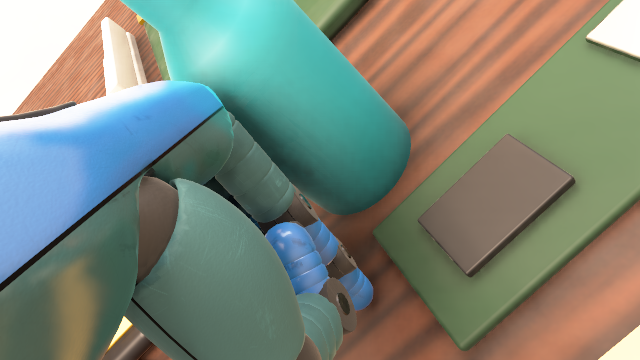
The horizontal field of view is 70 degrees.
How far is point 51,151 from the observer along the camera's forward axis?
2.71 inches

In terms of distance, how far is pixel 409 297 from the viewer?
0.548ft

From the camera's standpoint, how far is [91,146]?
0.248ft

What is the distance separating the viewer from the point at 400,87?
22.4 cm

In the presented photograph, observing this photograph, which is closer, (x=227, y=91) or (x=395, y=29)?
(x=227, y=91)

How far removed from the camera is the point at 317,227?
0.155 m

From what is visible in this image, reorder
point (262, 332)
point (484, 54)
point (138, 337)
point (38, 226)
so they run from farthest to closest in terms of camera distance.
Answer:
point (138, 337)
point (484, 54)
point (262, 332)
point (38, 226)

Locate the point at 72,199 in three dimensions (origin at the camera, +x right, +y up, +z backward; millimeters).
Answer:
(-36, -3, -66)

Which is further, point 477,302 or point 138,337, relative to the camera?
point 138,337

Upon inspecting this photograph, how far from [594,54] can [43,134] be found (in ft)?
0.556

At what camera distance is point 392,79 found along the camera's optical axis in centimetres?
23.0

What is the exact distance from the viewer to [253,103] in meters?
0.150

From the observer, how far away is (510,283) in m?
0.142

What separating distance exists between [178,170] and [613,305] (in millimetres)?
120

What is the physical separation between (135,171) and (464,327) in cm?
11.1

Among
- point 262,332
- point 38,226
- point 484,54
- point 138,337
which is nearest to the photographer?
point 38,226

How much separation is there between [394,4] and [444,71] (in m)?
0.072

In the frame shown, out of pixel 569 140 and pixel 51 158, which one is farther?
pixel 569 140

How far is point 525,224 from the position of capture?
14.5 cm

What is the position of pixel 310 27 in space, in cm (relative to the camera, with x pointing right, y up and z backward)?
(-0.3, 5.3, -15.9)

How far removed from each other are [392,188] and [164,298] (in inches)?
5.14

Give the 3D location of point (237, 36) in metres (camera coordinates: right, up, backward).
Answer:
(-0.026, 0.044, -0.143)
